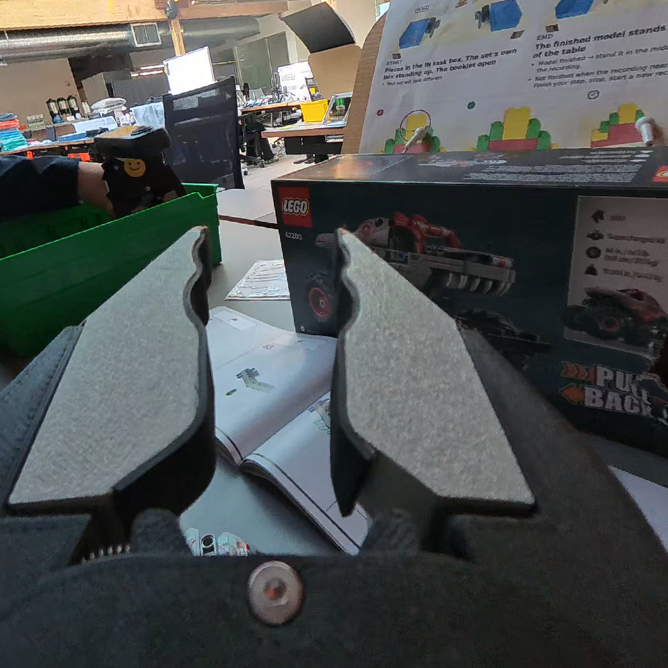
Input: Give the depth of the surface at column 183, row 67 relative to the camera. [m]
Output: 4.108 metres
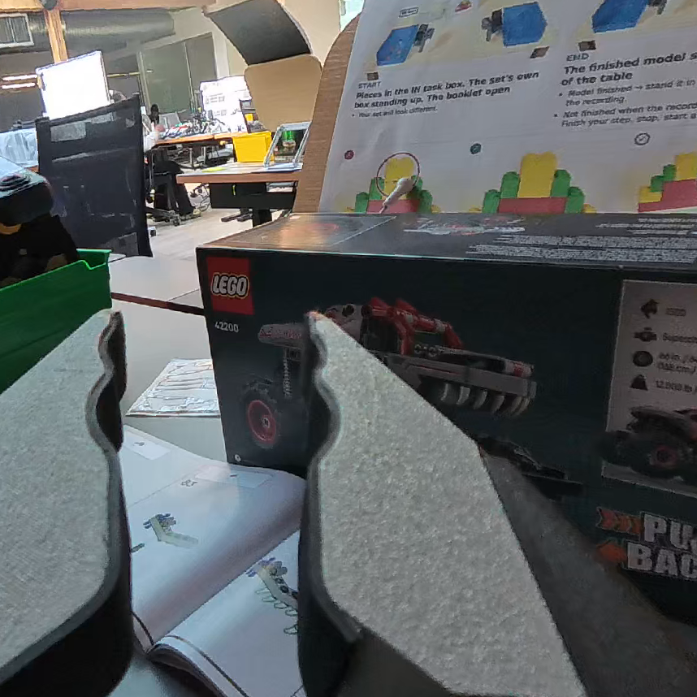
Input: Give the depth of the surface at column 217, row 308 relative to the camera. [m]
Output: 0.349 metres
